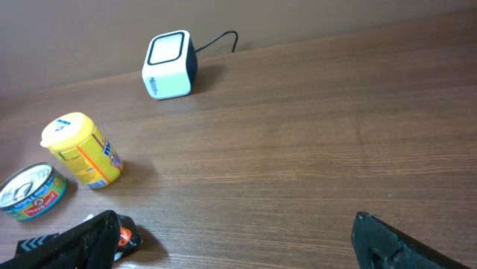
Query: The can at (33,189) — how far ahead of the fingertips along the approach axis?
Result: 0.174 metres
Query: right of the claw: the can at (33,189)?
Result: no
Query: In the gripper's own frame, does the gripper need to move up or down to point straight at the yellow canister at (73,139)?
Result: down
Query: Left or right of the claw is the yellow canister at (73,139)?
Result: left
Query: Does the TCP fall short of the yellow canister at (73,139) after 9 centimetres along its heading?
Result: yes
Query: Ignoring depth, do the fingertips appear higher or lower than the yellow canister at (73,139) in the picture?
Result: lower
